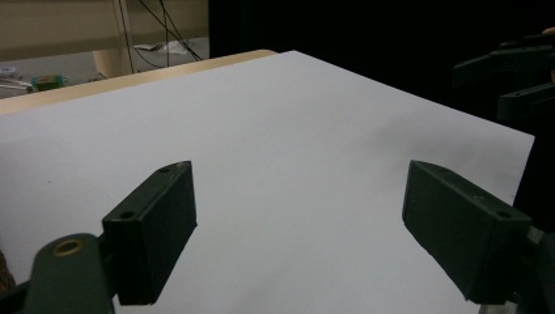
* **estimated depth of the spot at pixel column 202, row 145 (mm):** 338
* **direct distance the spot at pixel column 202, row 145–the white sheet at column 262, row 151 (mm):** 72
* **the spot at pixel column 368, row 109 → the spot at pixel column 340, row 298 length (mm):** 344
* **Euclidean distance the spot at pixel column 164, row 21 to the spot at pixel column 343, row 272 (mm):** 1735
